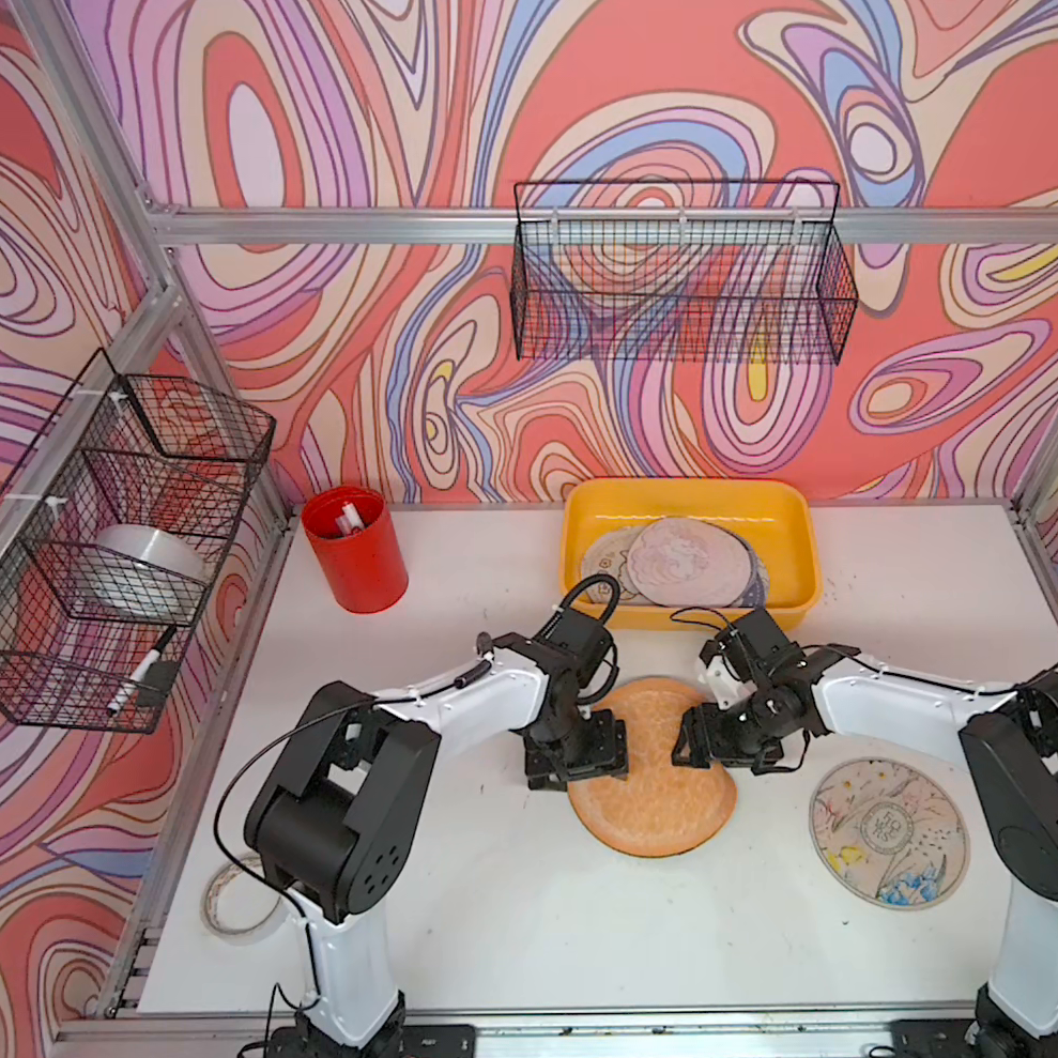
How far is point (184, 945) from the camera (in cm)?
83.0
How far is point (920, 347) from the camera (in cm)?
106.6
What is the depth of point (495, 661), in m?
0.671
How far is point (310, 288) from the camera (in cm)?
98.6
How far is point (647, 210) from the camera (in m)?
0.918
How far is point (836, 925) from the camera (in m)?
0.839
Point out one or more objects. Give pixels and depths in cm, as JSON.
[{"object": "silver tape roll in basket", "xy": [136, 572], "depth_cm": 70.9}, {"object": "beige wave pattern coaster", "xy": [885, 831], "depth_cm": 89.8}, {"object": "red cylindrical cup", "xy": [354, 533], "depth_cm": 101.7}]
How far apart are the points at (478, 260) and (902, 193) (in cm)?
51.0
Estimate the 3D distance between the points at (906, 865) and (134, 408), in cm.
98.8
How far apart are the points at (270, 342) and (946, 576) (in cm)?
99.6
